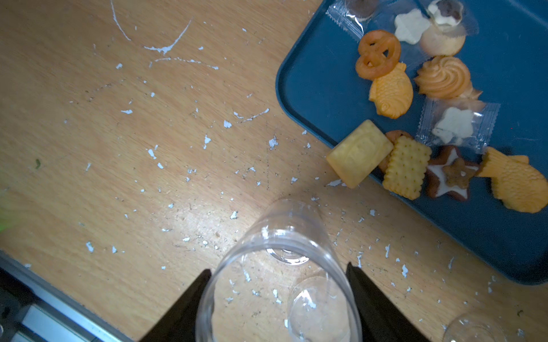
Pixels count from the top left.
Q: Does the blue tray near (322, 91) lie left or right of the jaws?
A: right
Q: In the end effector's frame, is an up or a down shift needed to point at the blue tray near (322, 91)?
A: up
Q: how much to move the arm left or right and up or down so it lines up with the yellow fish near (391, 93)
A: right by 102 mm and up by 68 mm
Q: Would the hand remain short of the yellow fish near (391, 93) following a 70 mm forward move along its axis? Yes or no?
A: yes
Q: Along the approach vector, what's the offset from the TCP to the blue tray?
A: 141 mm
